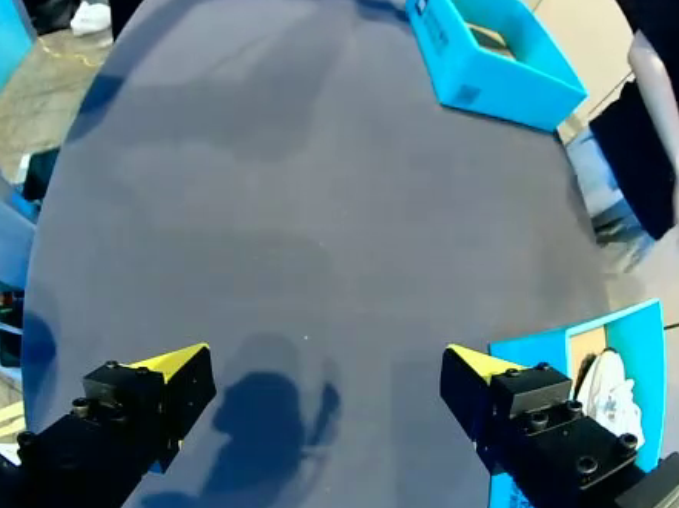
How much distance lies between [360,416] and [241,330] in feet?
0.553

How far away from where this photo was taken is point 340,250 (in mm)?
398

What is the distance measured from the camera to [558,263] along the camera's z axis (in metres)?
0.467

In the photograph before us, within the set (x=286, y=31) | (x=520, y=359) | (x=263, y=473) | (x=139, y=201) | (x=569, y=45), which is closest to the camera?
(x=263, y=473)

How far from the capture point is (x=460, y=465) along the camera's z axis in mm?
341

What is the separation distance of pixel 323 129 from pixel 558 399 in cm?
44.7

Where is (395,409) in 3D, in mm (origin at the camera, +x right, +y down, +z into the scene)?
(68, 186, 352)

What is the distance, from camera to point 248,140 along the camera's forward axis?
41.9cm

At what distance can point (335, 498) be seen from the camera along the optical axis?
0.999 ft

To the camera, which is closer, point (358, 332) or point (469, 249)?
point (358, 332)

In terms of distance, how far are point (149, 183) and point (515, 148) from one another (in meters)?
0.619

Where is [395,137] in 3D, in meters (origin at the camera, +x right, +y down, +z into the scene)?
(0.087, -0.178, 0.469)

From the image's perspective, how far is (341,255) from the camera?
1.300 feet

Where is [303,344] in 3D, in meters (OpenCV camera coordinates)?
(-0.040, 0.103, 0.356)

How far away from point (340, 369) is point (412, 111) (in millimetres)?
414

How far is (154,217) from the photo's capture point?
36.1 cm

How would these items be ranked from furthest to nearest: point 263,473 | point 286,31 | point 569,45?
point 569,45, point 286,31, point 263,473

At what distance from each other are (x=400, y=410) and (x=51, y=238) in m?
0.517

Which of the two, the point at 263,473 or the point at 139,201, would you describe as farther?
the point at 139,201

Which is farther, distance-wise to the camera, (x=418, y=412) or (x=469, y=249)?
(x=469, y=249)

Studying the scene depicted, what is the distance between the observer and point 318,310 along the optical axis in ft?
1.217

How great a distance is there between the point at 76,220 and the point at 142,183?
0.115 m

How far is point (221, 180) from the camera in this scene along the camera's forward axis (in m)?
0.395
